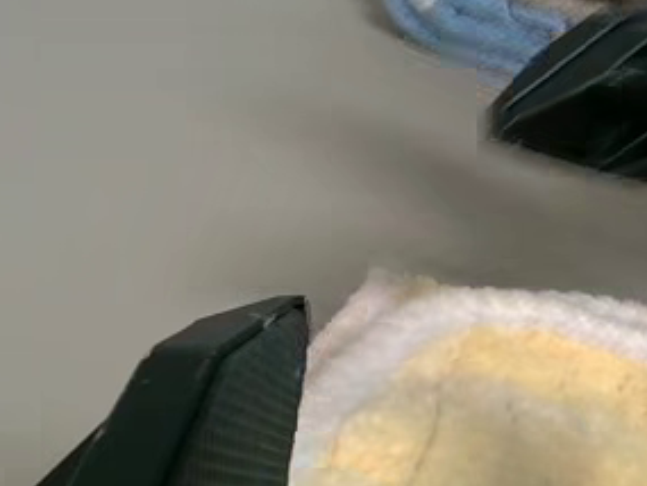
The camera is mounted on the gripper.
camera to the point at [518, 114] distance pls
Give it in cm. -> 16.0 cm
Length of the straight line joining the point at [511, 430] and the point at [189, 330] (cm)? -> 9.9 cm
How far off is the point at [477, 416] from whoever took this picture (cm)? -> 17.3 cm
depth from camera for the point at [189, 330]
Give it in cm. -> 8.8 cm
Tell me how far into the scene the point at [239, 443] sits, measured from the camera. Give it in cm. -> 8.0 cm
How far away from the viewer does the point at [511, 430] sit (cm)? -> 17.0 cm
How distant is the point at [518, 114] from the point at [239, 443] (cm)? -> 9.9 cm
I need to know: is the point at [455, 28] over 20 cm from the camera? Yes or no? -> yes
